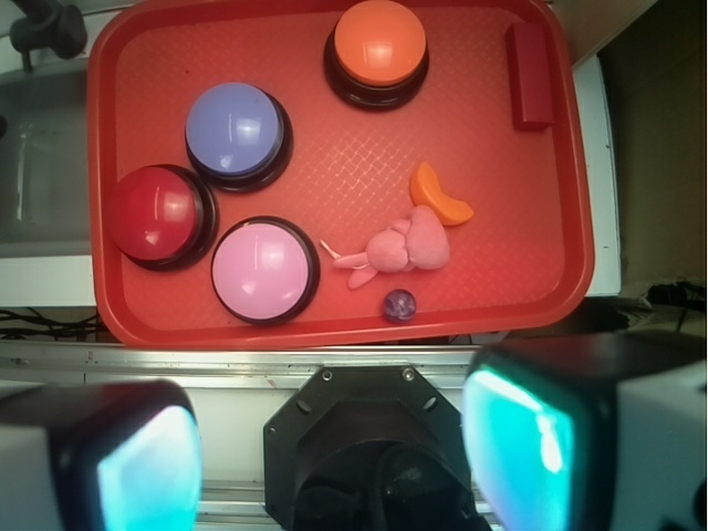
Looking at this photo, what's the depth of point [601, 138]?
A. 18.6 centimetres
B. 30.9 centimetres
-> B
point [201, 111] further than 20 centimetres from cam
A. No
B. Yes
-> B
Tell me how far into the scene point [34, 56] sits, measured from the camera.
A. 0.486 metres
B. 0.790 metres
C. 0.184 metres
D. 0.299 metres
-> D
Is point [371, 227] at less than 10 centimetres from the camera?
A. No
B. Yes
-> A
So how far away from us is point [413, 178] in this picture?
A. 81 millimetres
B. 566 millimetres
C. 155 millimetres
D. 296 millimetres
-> D
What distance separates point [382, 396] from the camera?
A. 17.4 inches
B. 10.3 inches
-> B
